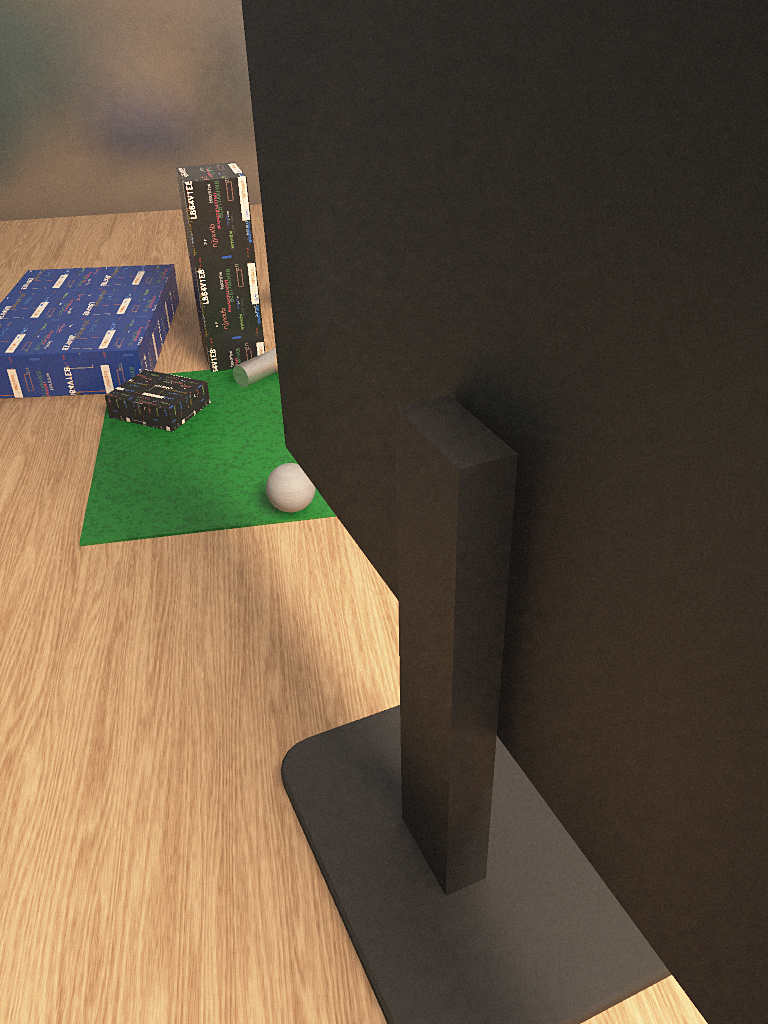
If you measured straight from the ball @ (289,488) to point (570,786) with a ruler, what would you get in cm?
45.4
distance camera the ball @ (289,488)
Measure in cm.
76.0
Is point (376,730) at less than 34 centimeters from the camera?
No.
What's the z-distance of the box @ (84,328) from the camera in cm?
102.4
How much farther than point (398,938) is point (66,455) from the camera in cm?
44.0
